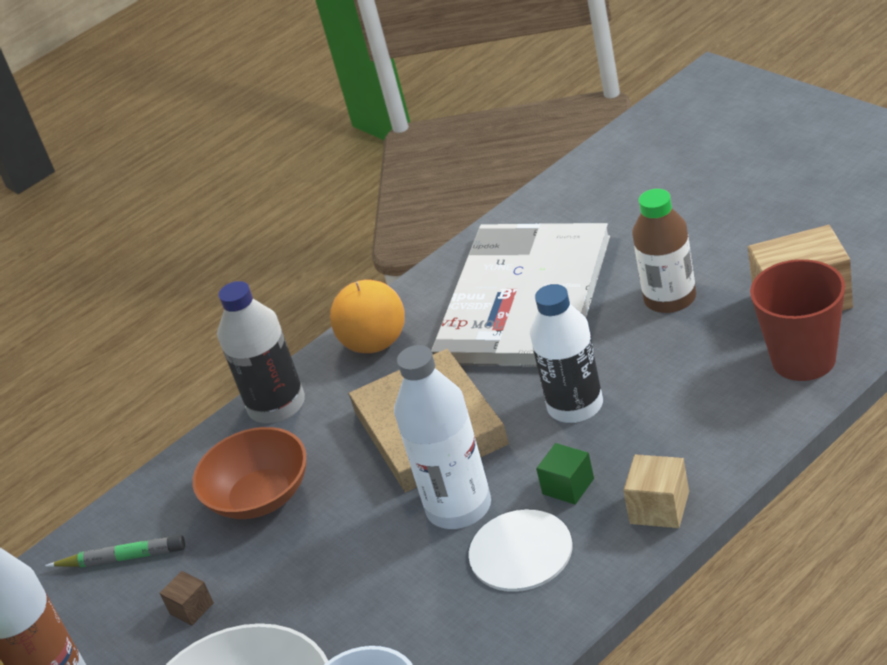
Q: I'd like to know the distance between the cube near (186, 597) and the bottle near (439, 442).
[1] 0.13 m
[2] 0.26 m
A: 2
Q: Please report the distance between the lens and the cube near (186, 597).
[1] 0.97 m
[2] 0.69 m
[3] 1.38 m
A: 3
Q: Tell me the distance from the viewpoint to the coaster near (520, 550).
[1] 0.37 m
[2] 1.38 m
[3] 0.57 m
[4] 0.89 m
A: 2
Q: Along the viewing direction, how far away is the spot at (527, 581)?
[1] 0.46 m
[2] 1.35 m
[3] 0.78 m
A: 2
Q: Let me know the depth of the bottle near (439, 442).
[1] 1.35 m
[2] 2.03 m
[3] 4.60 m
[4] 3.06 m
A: 1
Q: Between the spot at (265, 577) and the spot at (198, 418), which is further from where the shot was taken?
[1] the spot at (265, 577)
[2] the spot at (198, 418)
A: 2
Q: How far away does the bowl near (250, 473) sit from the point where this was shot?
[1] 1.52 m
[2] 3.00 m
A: 1
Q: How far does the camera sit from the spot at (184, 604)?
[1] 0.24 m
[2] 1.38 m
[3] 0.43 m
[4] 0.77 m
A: 2
